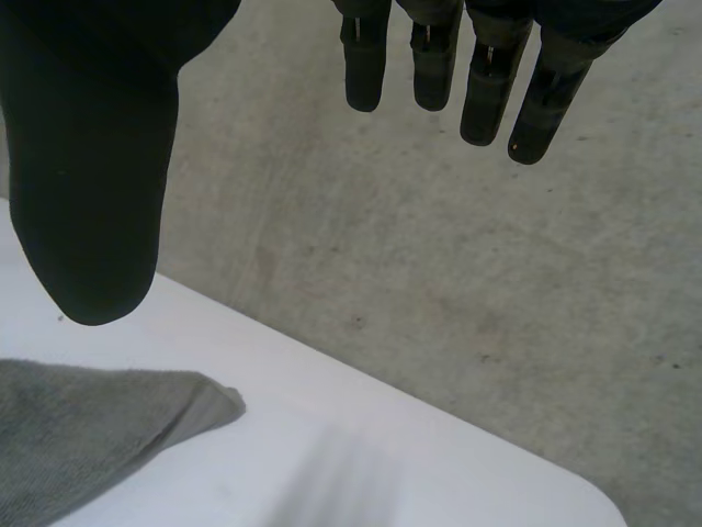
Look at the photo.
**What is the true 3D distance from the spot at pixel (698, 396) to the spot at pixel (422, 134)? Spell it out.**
fifty-three centimetres

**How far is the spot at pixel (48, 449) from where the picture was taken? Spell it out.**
thirty-six centimetres

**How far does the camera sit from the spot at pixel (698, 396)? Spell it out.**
fifty-nine centimetres

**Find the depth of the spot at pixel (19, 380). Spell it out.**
forty-one centimetres

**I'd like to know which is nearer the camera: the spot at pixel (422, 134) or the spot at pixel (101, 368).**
the spot at pixel (101, 368)

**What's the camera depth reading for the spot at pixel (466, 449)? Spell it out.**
fifty-nine centimetres

